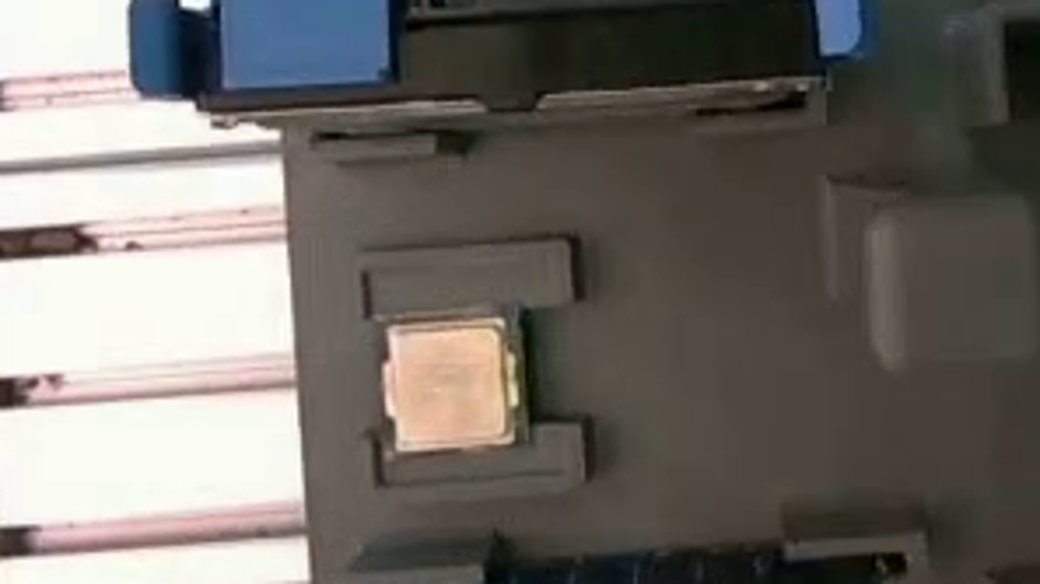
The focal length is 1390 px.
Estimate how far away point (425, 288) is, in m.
0.357
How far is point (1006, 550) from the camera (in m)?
0.371
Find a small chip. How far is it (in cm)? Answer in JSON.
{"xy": [453, 368], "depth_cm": 35.2}
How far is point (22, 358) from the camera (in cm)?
37.0
